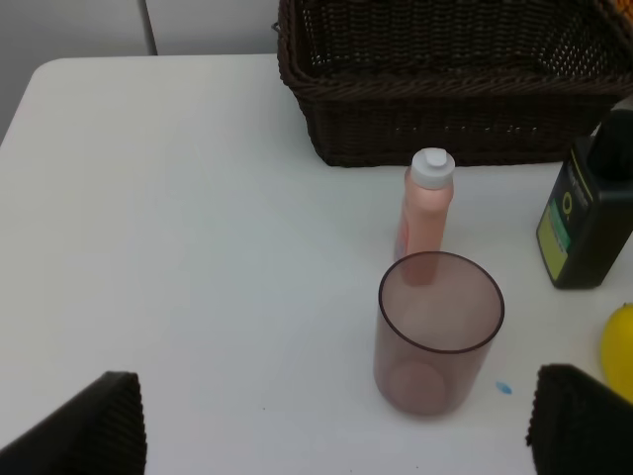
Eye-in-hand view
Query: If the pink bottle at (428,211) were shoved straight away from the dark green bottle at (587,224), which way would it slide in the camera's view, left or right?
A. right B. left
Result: B.
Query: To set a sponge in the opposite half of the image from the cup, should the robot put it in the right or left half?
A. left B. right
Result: A.
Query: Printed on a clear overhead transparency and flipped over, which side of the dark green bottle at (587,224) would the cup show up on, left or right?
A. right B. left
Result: A.
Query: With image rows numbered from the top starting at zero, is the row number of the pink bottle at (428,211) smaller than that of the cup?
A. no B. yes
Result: B.
